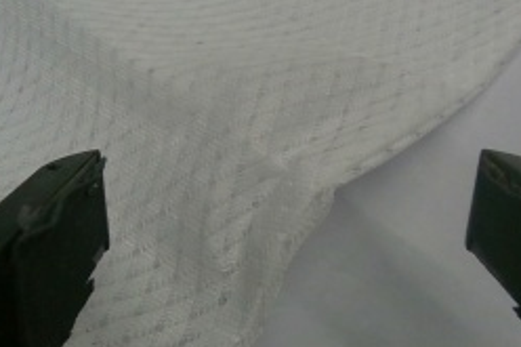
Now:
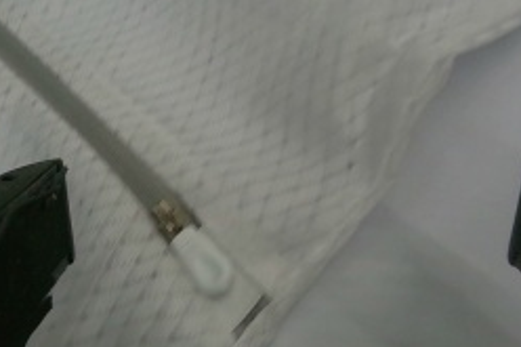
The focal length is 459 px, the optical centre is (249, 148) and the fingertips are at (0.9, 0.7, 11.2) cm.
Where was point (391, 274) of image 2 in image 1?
out of view
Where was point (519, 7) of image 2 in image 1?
[416, 122]
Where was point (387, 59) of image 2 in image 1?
[270, 179]
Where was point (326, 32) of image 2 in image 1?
[207, 143]
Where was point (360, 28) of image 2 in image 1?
[243, 142]
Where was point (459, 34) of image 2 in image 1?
[345, 157]
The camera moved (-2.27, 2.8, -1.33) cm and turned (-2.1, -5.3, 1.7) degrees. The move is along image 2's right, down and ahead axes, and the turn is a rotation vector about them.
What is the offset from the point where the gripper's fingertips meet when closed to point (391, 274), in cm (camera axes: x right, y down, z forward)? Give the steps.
Match in image 1: out of view, so can't triangulate
Depth by eye ~ 12.5 cm
Right of the camera = (x - centre x) * depth / focal length = (391 - 249) * 12.5 / 459 = 3.9 cm
Down from the camera = (y - centre y) * depth / focal length = (274 - 148) * 12.5 / 459 = 3.4 cm
From the fingertips = (right, down, depth) - fingertips = (3.9, 3.4, 12.5) - (0.9, 0.7, 11.2) = (3.0, 2.7, 1.3) cm
If I closed now, would that point be between the fingertips? no
